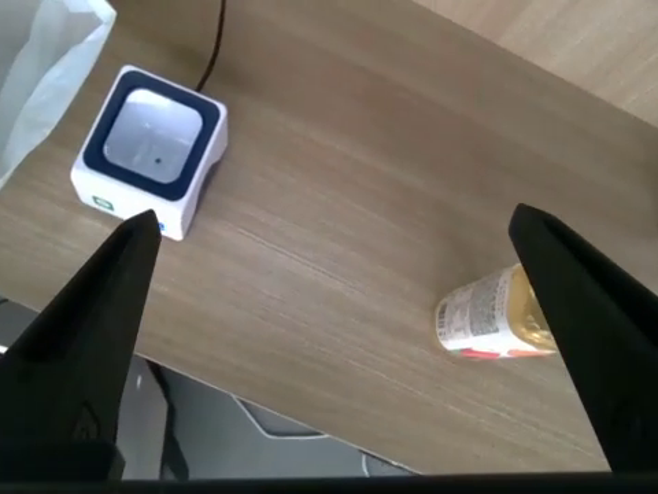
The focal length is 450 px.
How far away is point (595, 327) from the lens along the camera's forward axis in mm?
90

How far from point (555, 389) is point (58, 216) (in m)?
0.50

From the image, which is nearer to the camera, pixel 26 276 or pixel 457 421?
pixel 26 276

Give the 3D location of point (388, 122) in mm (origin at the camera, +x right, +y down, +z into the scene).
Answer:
(63, -135, 489)

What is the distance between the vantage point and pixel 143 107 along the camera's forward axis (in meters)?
0.35

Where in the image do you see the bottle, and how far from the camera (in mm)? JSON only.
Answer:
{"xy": [498, 313], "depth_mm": 338}

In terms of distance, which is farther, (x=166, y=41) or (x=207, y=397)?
(x=207, y=397)

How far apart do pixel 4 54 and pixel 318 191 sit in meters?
0.32

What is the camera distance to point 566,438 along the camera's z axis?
1.496ft

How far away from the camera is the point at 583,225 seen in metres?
0.53

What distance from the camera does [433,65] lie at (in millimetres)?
525

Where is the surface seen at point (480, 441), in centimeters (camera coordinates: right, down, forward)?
(14.2, 18.3, 43.1)

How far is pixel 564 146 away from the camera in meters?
0.55

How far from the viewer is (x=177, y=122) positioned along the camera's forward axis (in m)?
0.36

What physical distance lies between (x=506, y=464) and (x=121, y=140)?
1.475 feet

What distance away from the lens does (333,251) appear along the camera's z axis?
43.5cm

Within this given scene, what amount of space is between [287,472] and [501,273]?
0.91 m

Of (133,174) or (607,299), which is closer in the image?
(607,299)
